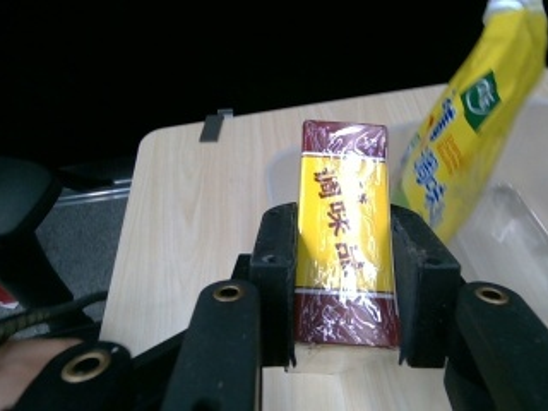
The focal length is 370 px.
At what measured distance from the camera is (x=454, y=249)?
305 millimetres

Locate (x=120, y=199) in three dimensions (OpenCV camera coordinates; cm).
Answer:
(-51.6, -2.1, 130.1)

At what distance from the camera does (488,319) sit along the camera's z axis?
0.06 metres

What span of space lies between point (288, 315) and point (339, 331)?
0.47 inches

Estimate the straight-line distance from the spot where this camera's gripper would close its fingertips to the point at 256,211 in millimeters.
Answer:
254

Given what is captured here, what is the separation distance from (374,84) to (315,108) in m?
0.54

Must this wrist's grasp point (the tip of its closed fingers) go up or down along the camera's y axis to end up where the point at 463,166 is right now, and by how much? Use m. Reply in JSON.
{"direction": "up", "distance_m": 0.027}

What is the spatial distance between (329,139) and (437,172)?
0.12 m

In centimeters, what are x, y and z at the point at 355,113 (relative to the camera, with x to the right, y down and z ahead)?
(9.5, -10.7, 42.8)

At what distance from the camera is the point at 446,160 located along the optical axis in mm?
195

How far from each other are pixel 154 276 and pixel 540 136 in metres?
0.35

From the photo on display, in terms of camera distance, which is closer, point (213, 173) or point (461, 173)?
point (461, 173)

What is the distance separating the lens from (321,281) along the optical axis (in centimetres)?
8.3

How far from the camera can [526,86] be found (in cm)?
16.0

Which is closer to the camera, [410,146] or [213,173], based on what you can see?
[410,146]

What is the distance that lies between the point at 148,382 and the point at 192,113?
1028mm

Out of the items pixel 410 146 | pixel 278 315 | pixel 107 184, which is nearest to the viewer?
pixel 278 315

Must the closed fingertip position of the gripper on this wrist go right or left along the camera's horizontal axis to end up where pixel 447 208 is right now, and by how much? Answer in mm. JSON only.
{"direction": "right", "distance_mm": 76}

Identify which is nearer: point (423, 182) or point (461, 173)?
point (461, 173)

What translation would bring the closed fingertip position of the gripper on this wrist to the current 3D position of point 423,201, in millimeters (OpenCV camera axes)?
(69, -9, 96)

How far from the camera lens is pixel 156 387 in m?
0.06

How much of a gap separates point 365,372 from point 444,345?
0.21 meters

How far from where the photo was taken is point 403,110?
0.42 m

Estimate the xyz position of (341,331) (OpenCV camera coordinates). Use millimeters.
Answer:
(14, 26, 77)

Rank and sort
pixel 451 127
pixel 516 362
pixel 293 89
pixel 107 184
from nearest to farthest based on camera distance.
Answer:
pixel 516 362, pixel 451 127, pixel 293 89, pixel 107 184

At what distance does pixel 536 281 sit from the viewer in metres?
0.28

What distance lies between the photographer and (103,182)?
1335 mm
